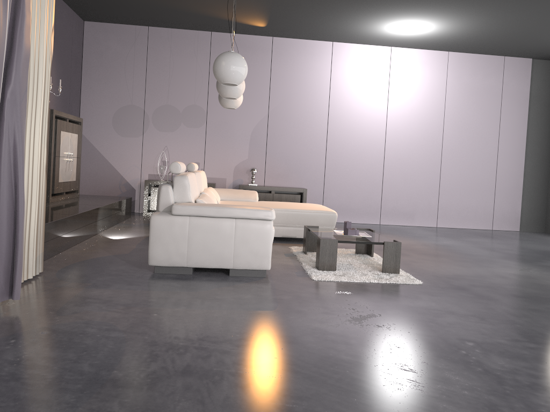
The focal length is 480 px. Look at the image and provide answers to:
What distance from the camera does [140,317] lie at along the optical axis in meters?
2.57

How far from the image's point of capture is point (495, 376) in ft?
6.78

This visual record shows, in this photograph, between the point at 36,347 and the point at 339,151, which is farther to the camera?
the point at 339,151

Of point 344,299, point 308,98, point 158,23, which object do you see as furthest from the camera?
point 308,98

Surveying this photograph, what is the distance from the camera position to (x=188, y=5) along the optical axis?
6495 millimetres

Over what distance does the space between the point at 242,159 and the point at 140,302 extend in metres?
5.11

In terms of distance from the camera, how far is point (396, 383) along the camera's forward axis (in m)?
1.94

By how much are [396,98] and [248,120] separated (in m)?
2.53

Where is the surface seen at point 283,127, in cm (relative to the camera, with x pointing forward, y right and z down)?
(786, 15, -91)

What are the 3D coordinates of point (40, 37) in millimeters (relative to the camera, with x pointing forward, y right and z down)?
(3125, -1544, -952)

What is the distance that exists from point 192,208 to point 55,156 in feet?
9.32

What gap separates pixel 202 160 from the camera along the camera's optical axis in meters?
7.76

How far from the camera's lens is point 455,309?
309 cm

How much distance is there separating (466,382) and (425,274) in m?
2.20

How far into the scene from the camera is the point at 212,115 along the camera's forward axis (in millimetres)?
7748

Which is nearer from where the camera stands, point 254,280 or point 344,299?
point 344,299

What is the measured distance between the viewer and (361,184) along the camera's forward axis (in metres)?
8.01

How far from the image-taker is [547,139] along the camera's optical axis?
830 cm

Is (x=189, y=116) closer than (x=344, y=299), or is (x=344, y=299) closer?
(x=344, y=299)

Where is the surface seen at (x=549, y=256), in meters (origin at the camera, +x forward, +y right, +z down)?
(5.63, 3.25, 0.87)

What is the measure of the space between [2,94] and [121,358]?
1.52 metres

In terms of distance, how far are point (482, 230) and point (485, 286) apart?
460 cm

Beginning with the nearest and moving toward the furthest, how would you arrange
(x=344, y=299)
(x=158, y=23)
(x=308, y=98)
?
1. (x=344, y=299)
2. (x=158, y=23)
3. (x=308, y=98)
